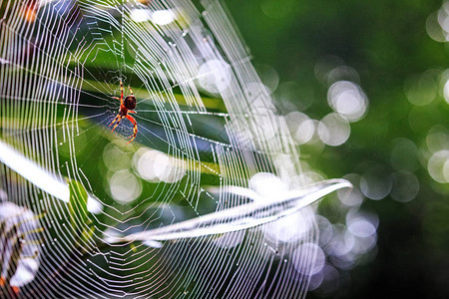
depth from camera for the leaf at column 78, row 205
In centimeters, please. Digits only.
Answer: 27.3
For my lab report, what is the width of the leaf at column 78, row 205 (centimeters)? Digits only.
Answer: 0.6
